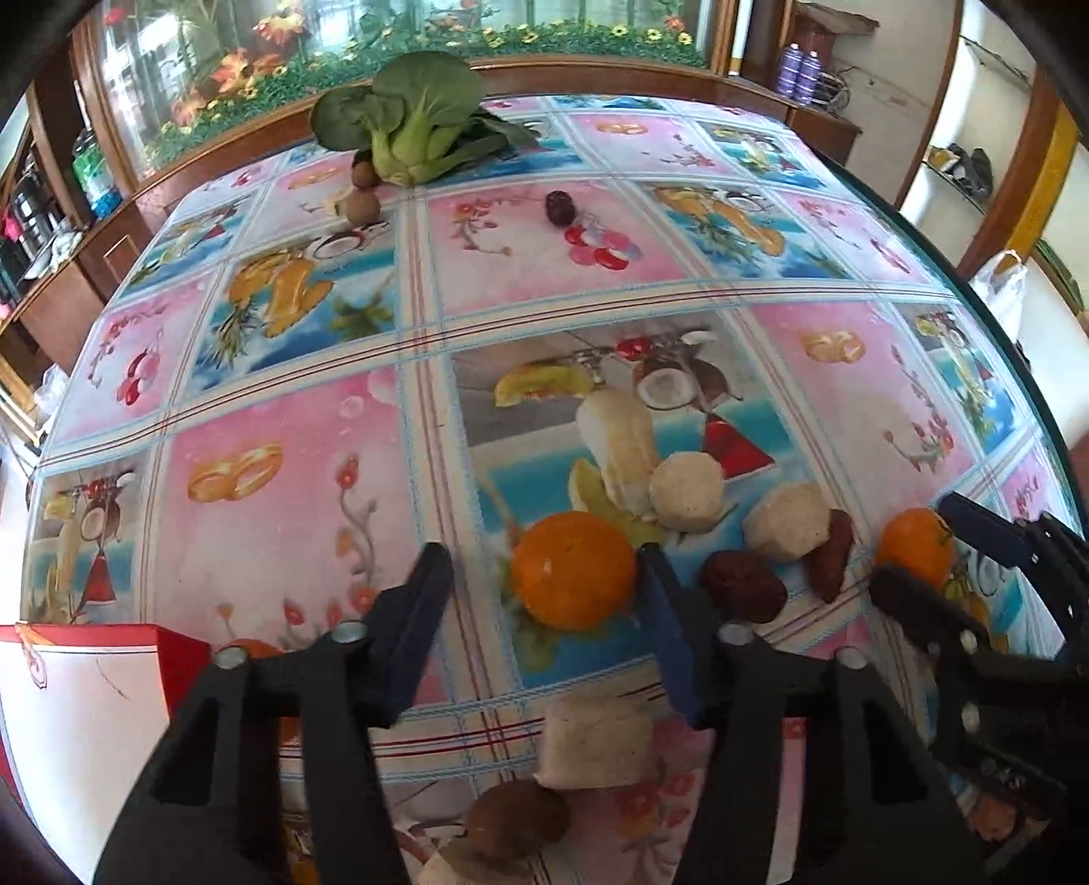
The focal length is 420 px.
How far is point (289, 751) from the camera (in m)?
0.089
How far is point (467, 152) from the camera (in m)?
0.246
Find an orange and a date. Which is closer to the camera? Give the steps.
Orange: pixel (575, 568), depth ~ 9.9 cm
Date: pixel (559, 207), depth ~ 20.6 cm
Depths: 9.9 < 20.6
Answer: orange
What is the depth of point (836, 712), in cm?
4.9
